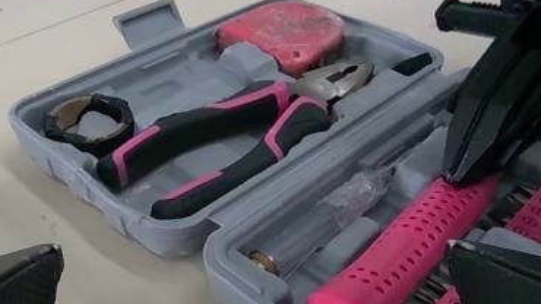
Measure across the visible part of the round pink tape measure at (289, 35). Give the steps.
Actual size ≈ 6.4 cm
Endpoints: (235, 16), (336, 52)
Size in pixels = √((336 - 235)² + (52 - 16)²) = 107 px
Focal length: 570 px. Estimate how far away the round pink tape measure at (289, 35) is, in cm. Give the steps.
Distance from the camera = focal length · actual size / size in pixels = 570 · 6.4 / 107 = 34.1 cm
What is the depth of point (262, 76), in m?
0.301
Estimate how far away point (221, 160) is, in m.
0.253
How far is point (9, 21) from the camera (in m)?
0.399
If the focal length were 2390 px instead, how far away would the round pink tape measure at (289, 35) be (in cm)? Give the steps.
Distance from the camera = focal length · actual size / size in pixels = 2390 · 6.4 / 107 = 143.0 cm
